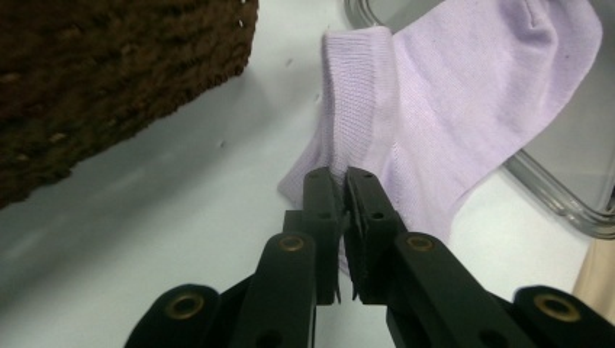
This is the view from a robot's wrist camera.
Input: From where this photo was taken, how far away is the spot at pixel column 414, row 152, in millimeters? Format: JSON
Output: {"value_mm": 136}
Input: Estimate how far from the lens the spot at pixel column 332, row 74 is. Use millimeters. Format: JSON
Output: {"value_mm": 102}
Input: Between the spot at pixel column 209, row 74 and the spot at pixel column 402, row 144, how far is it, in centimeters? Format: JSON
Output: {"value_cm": 8.2}
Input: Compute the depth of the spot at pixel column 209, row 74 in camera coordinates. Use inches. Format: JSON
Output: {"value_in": 4.8}
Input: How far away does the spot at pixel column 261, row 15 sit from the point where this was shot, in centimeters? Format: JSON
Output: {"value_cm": 15.8}
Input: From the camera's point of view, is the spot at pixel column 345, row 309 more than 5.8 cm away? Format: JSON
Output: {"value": true}
